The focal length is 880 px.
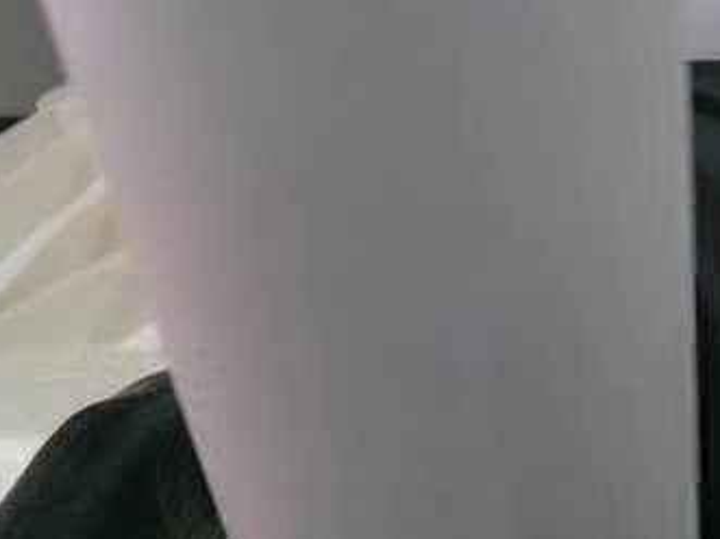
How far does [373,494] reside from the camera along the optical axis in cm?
6.0

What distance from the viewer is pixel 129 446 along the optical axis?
75mm

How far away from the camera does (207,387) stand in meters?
0.062

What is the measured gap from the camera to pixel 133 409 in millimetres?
81
